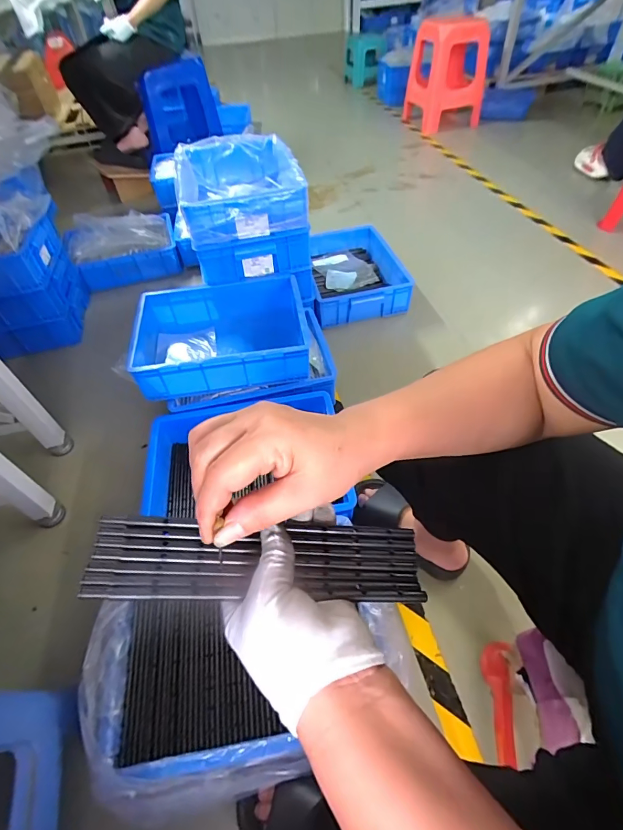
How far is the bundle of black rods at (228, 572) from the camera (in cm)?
27.5
